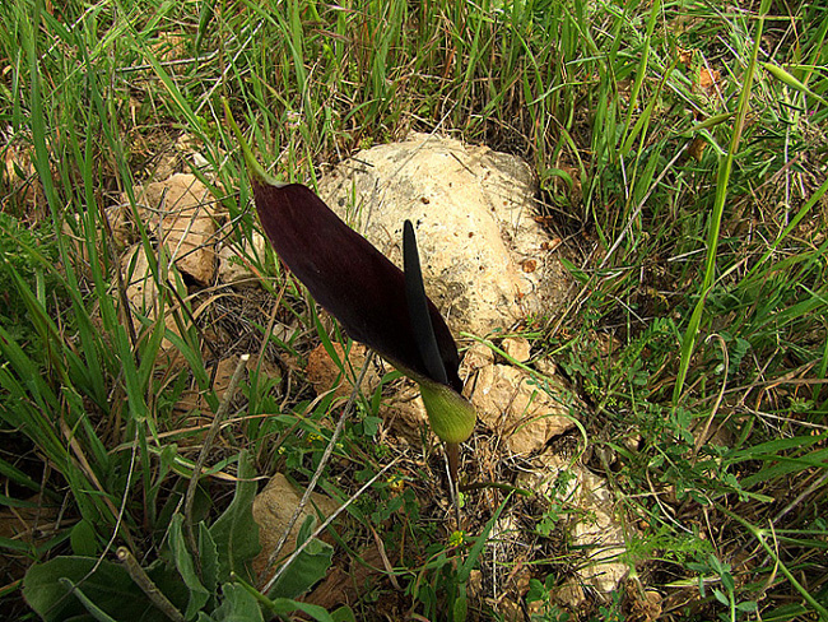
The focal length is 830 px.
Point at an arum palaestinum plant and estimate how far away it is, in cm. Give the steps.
Location: (367, 293)
Opposite edges: (224, 102), (474, 423)
Apparent span = sqrt((474 - 224)^2 + (423 - 102)^2) = 407 px
Physical span: about 24.1 cm
Depth = focal length * physical span / apparent span = 830 * 24.1 / 407 = 49.1 cm
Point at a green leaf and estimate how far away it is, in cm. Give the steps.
Location: (237, 528)
Opposite edges: (228, 580), (246, 454)
Apparent span = sqrt((246 - 228)^2 + (580 - 454)^2) = 127 px
Physical span: about 7.9 cm
Depth = focal length * physical span / apparent span = 830 * 7.9 / 127 = 51.6 cm
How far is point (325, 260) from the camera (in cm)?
48.4
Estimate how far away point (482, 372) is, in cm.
70.0
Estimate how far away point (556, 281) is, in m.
0.756
